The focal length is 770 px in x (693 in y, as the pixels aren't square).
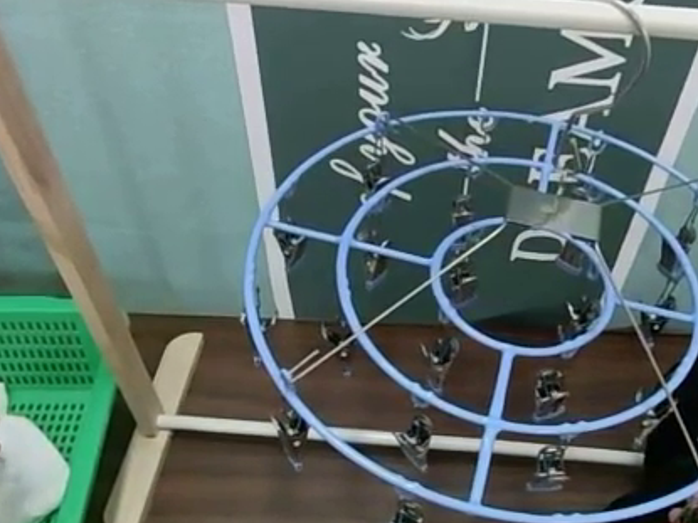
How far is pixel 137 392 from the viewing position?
620 mm

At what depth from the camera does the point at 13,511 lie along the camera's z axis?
611mm

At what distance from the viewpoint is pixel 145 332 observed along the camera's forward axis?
0.746 metres

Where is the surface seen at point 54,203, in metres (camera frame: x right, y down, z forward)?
(-0.166, -0.035, 0.455)

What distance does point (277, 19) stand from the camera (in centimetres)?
53.2

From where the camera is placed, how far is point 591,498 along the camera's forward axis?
0.625 metres

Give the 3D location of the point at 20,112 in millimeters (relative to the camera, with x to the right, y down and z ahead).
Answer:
(-167, -84, 417)

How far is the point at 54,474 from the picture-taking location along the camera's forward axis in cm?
64.0

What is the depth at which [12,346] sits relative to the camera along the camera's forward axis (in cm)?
71.8

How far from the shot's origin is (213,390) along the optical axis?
726 mm

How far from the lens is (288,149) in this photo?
611 millimetres
